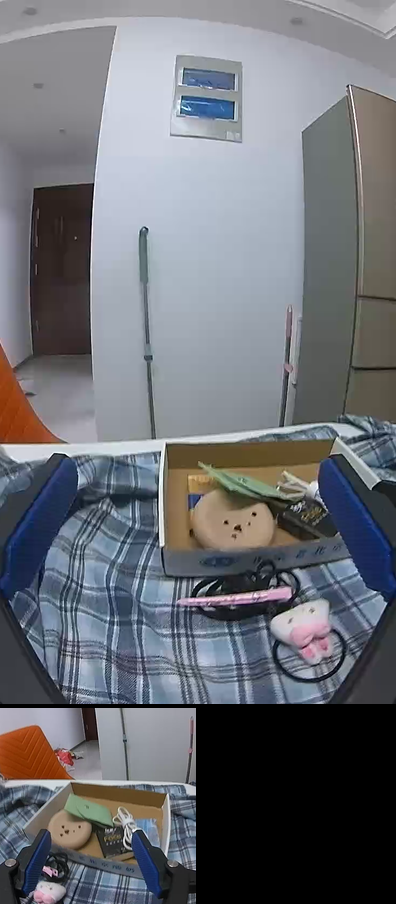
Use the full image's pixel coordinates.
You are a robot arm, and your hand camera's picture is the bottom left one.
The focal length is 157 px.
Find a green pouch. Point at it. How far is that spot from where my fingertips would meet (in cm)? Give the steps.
Where the fingertips would meet: pixel (90, 834), depth ≈ 12.9 cm
Green pouch: pixel (89, 810), depth ≈ 29.2 cm
Ahead = object depth - fingertip depth = 29.2 - 12.9 = 16.3 cm
Right of the fingertips ≈ -0.2 cm
Down from the fingertips ≈ 0.0 cm
Distance = √(ahead² + right² + down²) = √(16.3² + (-0.2)² + 0.0²) = 16.3 cm
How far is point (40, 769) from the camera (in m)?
0.962
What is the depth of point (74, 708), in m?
3.461
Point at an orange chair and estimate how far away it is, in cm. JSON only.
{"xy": [27, 757], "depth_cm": 89.7}
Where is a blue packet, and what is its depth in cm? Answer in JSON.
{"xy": [148, 826], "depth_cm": 25.2}
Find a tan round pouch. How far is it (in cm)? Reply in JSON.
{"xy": [69, 828], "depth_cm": 27.3}
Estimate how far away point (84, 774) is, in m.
2.383
